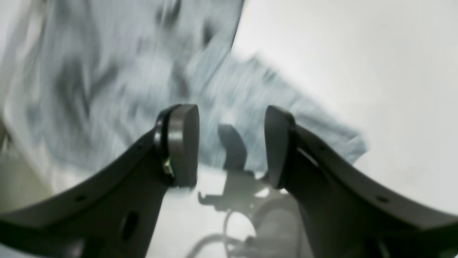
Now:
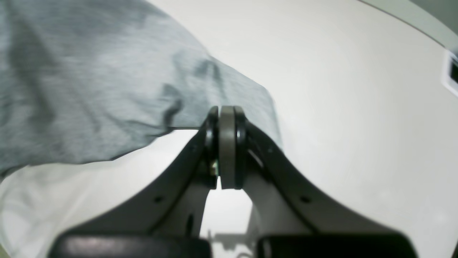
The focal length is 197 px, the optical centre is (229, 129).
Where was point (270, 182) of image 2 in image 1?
on the gripper
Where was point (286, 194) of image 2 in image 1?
on the gripper
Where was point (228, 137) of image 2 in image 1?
moved
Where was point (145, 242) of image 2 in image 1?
on the gripper
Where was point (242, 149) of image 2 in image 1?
on the gripper
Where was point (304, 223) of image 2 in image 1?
on the gripper
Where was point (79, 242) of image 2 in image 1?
on the gripper
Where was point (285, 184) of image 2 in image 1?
on the gripper
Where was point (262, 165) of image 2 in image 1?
on the gripper
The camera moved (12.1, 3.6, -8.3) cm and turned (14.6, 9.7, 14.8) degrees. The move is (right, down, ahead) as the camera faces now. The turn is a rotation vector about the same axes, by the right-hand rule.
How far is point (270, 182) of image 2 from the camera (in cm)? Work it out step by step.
In image 1: it moves with the camera, so can't triangulate
Estimated depth ≈ 7.1 cm
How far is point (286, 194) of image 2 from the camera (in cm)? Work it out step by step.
In image 1: it moves with the camera, so can't triangulate
Estimated depth ≈ 6.1 cm
